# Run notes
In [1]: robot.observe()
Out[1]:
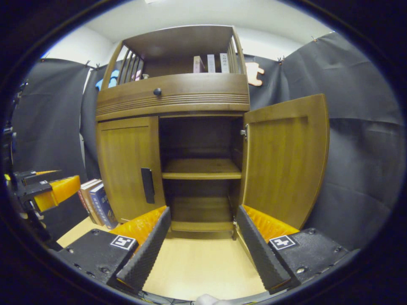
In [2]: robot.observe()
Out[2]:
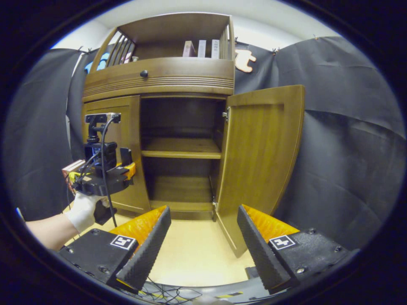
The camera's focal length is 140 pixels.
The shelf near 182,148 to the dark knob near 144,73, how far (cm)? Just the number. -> 33
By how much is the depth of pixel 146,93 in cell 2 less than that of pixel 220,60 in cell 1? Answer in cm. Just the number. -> 19
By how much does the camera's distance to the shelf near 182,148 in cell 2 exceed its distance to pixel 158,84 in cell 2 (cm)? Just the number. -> 15
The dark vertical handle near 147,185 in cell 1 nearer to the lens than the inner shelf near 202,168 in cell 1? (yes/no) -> yes
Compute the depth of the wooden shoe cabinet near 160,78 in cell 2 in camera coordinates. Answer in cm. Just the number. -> 34
